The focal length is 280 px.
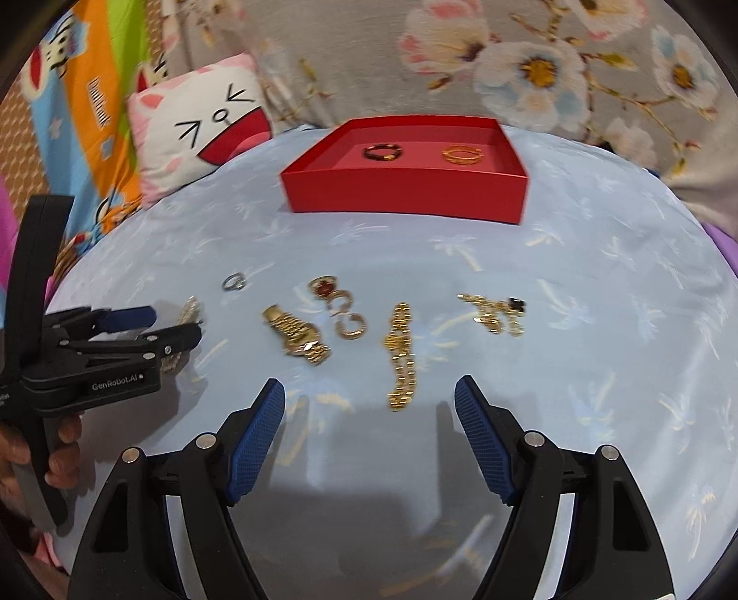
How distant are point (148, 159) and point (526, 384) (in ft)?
2.417

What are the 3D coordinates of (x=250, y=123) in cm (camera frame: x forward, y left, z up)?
(49.8, 27.0, 41.9)

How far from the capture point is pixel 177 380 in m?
0.158

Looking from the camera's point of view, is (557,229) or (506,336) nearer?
(506,336)

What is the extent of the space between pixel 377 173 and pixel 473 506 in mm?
252

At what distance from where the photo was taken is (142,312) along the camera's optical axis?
0.186 m

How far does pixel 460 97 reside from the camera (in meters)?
0.422

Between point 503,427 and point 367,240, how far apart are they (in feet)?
0.629

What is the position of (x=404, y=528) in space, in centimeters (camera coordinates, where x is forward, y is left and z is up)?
(9.5, -1.4, -9.2)

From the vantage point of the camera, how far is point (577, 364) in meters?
0.134

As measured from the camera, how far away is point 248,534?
94 millimetres

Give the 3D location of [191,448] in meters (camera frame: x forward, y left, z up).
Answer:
(0.064, 0.052, -0.040)

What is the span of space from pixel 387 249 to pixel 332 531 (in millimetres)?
196

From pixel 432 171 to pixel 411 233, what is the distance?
5.8 centimetres

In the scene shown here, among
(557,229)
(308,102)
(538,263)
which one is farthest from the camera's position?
(308,102)

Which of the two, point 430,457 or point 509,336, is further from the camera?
point 509,336

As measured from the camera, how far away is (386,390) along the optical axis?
14.3 centimetres

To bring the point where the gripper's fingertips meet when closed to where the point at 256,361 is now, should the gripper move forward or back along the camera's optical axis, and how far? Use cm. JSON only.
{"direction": "forward", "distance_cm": 3.4}

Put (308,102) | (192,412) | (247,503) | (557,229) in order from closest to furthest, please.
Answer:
(247,503) → (192,412) → (557,229) → (308,102)

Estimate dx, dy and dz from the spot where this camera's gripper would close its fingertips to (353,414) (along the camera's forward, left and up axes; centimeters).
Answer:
(0.6, 1.0, -1.5)

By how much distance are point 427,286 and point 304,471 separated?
137 mm

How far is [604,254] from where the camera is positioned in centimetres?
19.7

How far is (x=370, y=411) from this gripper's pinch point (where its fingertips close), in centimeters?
1.5

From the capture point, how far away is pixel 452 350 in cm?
15.5

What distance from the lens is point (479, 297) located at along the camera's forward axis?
17.9cm

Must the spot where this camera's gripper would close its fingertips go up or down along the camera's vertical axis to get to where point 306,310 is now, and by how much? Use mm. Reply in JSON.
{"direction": "up", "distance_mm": 36}
